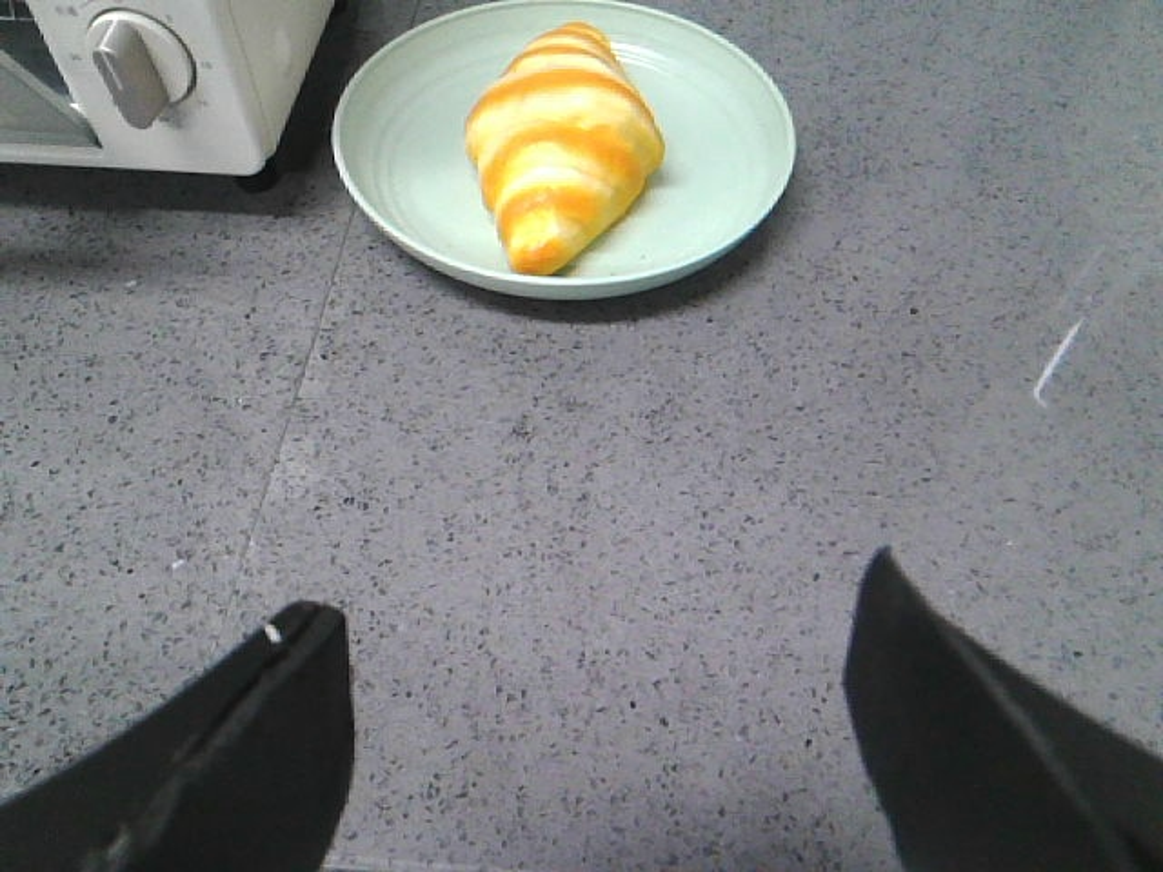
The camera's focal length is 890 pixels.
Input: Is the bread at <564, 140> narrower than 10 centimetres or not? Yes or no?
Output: Yes
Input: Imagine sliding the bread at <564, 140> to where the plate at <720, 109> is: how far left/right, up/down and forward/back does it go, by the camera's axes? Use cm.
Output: Right 7.2 centimetres; up 3.4 centimetres; forward 6.6 centimetres
